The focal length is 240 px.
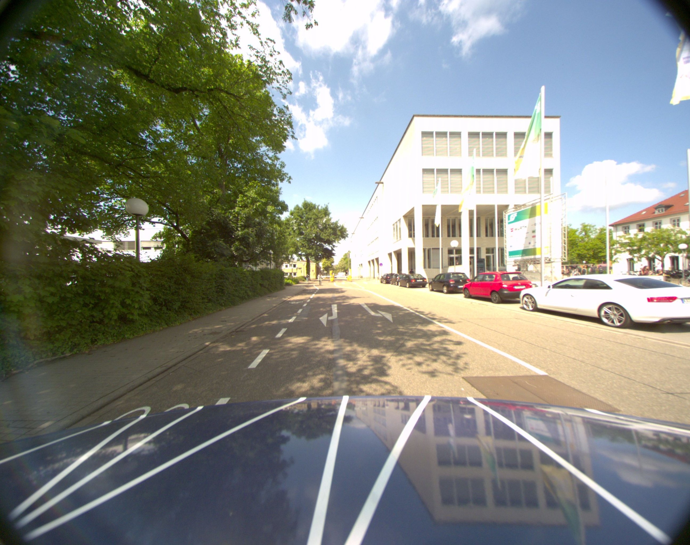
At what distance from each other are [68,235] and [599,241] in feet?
344

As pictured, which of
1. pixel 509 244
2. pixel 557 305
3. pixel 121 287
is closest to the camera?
pixel 121 287

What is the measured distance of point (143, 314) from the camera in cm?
663

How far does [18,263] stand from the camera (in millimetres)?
4481

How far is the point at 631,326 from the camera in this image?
6094mm

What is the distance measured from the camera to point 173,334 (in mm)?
7065

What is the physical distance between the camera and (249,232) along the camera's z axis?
48.6 ft

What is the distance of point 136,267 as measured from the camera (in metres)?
6.19

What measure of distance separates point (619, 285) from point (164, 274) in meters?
12.9

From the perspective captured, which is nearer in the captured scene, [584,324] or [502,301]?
[584,324]

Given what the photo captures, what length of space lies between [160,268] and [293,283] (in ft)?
91.3

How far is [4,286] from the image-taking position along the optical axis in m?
3.86

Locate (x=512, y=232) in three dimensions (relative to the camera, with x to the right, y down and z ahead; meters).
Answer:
(10.59, -2.74, 15.48)

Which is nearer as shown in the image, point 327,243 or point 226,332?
point 226,332

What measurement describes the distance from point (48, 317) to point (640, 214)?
8235 centimetres

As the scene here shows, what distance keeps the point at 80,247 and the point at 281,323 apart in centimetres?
540

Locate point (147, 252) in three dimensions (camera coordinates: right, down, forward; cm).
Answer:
(-2625, -298, 3193)

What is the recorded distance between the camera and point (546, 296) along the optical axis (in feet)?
27.6

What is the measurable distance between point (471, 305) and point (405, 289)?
11.6 m

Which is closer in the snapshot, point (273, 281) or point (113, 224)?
point (113, 224)

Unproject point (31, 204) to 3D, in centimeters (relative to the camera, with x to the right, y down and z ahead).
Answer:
(-509, -114, 392)

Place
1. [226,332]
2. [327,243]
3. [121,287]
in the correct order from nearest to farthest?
[121,287]
[226,332]
[327,243]

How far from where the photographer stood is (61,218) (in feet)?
16.2
